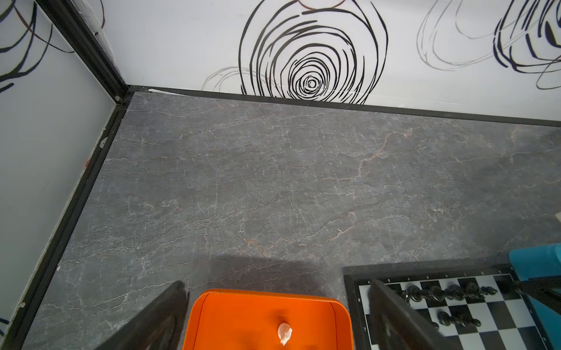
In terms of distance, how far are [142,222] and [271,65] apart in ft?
1.215

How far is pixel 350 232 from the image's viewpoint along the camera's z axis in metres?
0.330

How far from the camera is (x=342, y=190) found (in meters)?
0.363

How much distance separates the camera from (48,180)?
31.6 centimetres

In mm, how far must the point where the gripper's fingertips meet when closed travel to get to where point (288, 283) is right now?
216

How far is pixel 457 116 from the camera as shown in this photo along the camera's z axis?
1.623 ft

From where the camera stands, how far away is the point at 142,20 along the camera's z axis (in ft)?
1.167

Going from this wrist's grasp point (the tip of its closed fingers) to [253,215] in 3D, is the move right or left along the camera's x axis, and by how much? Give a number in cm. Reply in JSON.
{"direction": "left", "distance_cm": 4.1}

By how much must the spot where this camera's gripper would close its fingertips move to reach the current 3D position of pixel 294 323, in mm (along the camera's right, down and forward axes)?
(22, 132, 169)

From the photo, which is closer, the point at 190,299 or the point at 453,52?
the point at 190,299

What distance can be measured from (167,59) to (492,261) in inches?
27.75

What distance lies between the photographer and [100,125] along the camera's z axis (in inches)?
16.27

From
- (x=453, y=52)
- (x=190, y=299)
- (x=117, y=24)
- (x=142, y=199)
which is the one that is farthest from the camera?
(x=453, y=52)

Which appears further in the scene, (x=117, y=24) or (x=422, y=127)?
(x=422, y=127)

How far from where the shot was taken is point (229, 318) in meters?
0.260

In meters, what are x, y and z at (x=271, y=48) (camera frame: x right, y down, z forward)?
(-0.015, -0.245, 0.395)

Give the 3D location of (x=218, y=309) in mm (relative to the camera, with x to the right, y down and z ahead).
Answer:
(-80, 165, 263)

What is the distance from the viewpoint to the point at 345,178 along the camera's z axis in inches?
14.75

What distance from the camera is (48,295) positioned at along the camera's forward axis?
255 mm

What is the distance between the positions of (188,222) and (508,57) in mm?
688

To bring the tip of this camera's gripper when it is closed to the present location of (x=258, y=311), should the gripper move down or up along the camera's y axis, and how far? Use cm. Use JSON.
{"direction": "down", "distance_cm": 11.8}

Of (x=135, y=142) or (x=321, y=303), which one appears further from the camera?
(x=135, y=142)

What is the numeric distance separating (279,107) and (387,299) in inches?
16.03

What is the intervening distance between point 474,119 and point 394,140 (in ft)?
0.858

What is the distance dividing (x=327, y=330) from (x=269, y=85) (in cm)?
44.8

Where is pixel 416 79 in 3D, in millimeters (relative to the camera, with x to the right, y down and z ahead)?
(313, -211, 444)

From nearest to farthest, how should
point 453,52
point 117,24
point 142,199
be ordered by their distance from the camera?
point 142,199 → point 117,24 → point 453,52
